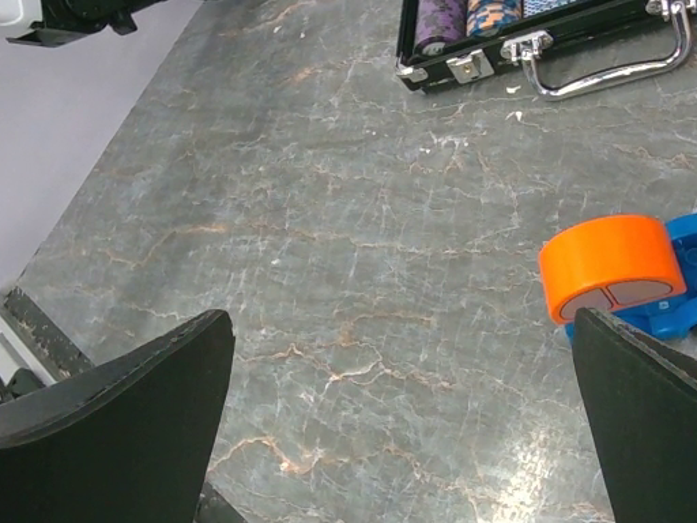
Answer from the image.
[request] What distance separates the point at (532, 519) from the camera in cm?
[reply] Around 29.4 centimetres
[request] What distance separates the point at (204, 188) from the camera in cm?
[reply] Around 58.3 centimetres
[request] What distance separates the point at (191, 40) from the camera in cm?
[reply] Around 72.9 centimetres
